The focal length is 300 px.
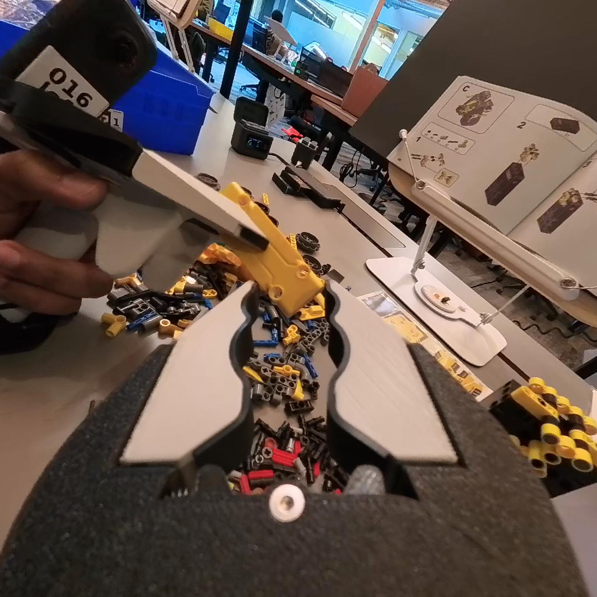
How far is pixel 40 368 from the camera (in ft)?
0.582

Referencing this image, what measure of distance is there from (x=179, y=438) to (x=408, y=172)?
0.428m

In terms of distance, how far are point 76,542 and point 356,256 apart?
0.486 m

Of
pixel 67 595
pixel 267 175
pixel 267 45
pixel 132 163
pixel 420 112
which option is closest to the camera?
pixel 67 595

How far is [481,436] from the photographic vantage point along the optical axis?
0.067m

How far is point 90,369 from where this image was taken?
0.189m

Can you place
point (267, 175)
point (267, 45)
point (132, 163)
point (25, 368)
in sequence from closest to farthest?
point (132, 163) < point (25, 368) < point (267, 175) < point (267, 45)

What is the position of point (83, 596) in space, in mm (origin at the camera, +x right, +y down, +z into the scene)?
(-30, 42, 40)

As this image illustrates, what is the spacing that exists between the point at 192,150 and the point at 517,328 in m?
0.657

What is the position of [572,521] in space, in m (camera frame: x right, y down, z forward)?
(0.243, 0.199, 0.261)

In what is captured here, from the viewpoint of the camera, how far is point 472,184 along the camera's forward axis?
1.172 feet

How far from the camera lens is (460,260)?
344.4cm

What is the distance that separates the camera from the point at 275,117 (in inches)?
139.09

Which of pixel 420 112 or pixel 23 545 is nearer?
pixel 23 545

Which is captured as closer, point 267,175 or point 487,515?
point 487,515

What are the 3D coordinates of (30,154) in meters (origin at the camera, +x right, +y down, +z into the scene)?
(-0.119, -0.063, 0.136)

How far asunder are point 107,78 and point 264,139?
0.494 m

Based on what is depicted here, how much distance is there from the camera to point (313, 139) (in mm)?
2858

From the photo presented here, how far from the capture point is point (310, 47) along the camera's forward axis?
194.87 inches

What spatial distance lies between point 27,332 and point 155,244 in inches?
4.06

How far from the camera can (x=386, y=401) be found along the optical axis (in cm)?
7.5

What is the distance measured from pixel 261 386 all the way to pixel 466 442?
16.6 centimetres

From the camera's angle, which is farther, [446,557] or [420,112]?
[420,112]
